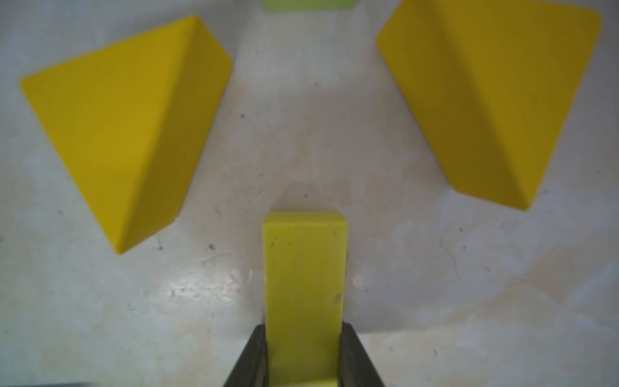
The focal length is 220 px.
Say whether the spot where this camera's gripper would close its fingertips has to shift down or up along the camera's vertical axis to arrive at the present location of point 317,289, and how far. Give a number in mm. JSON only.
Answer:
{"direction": "up", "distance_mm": 24}

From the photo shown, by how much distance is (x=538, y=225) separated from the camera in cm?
8.6

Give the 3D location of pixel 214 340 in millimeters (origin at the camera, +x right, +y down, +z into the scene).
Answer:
(-40, 55, 95)

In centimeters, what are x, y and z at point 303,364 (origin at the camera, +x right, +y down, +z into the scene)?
(-0.1, 5.4, 7.9)

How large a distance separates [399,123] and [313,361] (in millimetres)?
85

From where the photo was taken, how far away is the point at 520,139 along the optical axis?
0.172ft

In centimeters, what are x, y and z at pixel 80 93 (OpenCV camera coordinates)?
(-5.2, -2.4, 5.0)

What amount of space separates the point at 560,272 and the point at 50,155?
0.202 m

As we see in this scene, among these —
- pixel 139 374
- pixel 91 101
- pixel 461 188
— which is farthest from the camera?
pixel 139 374

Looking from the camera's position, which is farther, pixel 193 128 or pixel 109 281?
pixel 109 281

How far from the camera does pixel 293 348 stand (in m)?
0.078

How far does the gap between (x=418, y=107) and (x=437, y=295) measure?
72mm

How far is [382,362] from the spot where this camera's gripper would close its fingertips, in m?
0.040

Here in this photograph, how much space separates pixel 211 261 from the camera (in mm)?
86

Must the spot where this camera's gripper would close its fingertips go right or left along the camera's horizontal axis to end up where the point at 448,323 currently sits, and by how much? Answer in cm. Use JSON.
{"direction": "right", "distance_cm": 6.4}

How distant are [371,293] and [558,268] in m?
0.080

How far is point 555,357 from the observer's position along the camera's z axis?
104mm

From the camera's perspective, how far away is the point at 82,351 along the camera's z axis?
0.309 feet

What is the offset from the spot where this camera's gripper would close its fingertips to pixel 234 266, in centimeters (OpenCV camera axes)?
(-2.9, -2.8, -0.8)

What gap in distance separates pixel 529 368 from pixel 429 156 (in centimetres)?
11.5

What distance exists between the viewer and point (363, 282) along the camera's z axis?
0.091 m

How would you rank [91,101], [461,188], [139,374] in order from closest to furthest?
[91,101] → [461,188] → [139,374]

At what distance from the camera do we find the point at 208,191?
0.260 ft

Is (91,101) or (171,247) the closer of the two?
(91,101)

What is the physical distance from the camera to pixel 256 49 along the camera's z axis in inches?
2.68

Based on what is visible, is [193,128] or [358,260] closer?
[193,128]

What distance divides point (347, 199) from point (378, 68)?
0.042m
